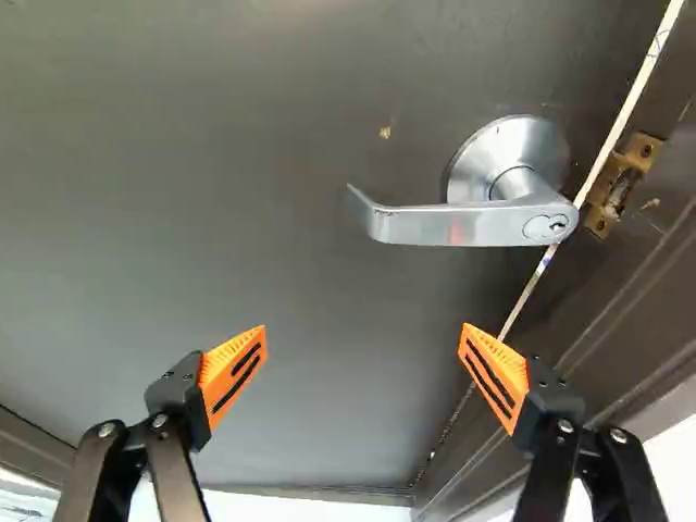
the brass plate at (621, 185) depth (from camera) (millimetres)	157
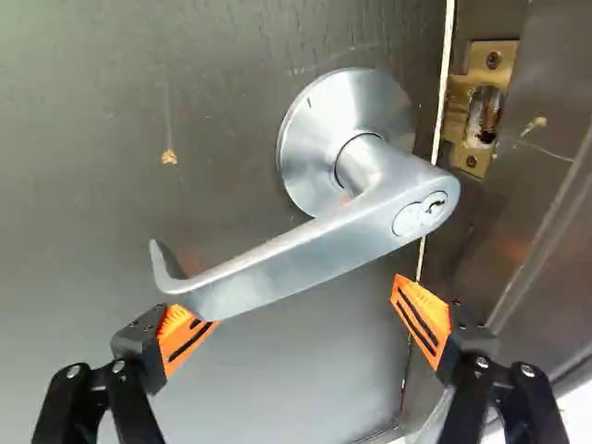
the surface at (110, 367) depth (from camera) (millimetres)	100
